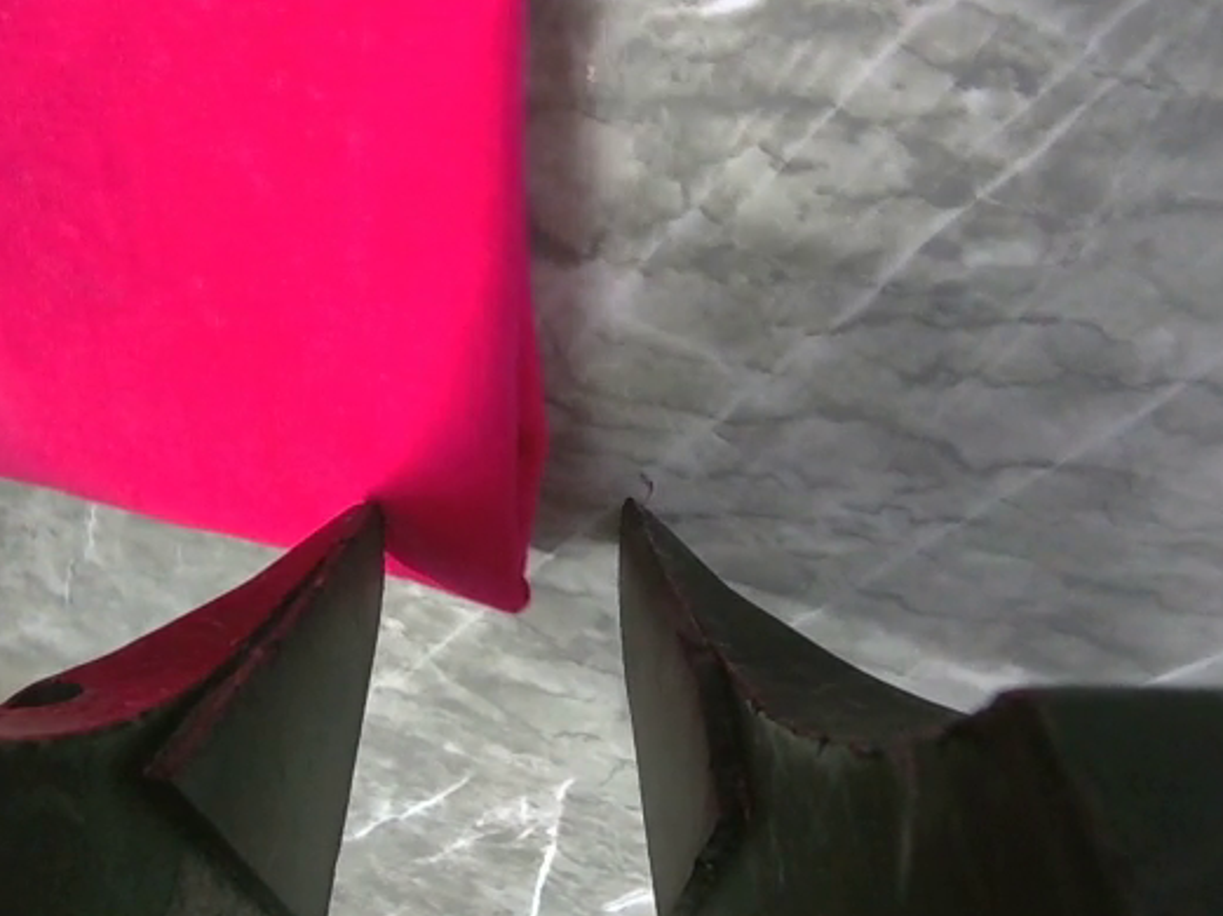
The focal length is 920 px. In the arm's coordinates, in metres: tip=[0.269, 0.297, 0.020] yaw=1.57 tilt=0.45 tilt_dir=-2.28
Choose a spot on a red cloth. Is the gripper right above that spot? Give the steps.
Red cloth: at (144, 144)
Where the gripper would land: (498, 530)
Offset right in the picture ≈ -0.053 m
Offset up in the picture ≈ 0.057 m
Picture right, in the arm's axes = (cos(yaw), sin(yaw)) = (cos(1.57), sin(1.57)) = (0.001, 1.000)
Picture up, in the arm's axes = (-sin(yaw), cos(yaw)) = (-1.000, 0.001)
Move = offset right × picture right + offset up × picture up = -0.053 × (0.001, 1.000) + 0.057 × (-1.000, 0.001) = (-0.057, -0.053) m
New position = tip + move = (0.269, 0.297) + (-0.057, -0.053) = (0.212, 0.244) m
Distance to move = √((-0.057)² + (-0.053)²) = 0.078 m
Lined up (within 0.02 m)? 0.078 ≥ 0.02, so no
